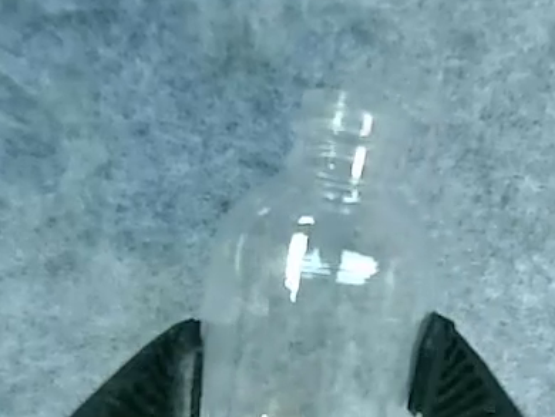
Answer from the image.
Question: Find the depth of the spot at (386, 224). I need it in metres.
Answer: ~0.133m

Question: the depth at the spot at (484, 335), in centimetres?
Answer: ~14.9cm

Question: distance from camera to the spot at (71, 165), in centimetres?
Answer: ~13.6cm

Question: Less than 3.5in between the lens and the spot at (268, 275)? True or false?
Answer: false

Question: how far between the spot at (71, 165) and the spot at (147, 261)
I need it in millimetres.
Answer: ~26mm

